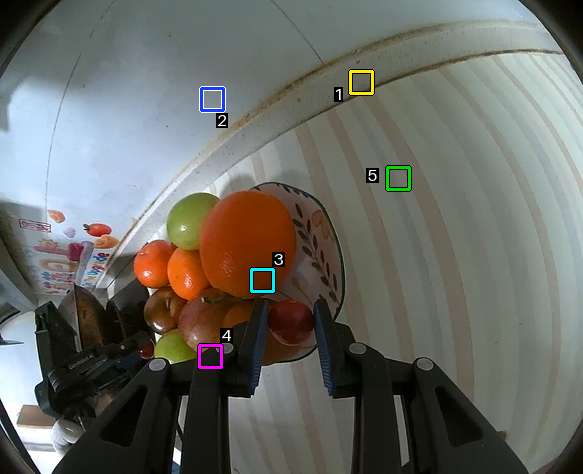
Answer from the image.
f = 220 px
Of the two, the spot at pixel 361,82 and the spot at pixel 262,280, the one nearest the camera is the spot at pixel 262,280.
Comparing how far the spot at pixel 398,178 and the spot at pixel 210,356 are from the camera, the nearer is the spot at pixel 210,356.
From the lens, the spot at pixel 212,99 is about 17.5 centimeters away.
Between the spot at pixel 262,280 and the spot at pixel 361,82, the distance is 20.9 centimeters.
